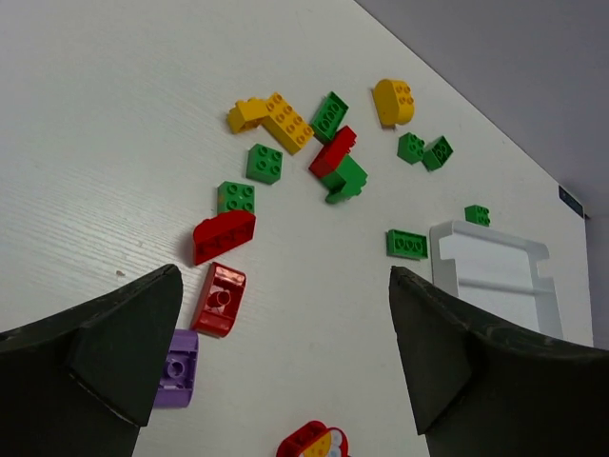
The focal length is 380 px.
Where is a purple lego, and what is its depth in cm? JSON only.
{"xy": [176, 385], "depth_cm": 30.1}
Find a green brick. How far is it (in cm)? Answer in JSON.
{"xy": [265, 161], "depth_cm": 38.4}
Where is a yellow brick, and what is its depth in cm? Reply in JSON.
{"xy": [284, 124], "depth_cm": 41.0}
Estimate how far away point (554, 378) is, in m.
0.053
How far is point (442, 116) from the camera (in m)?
0.613
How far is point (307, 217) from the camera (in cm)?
42.5
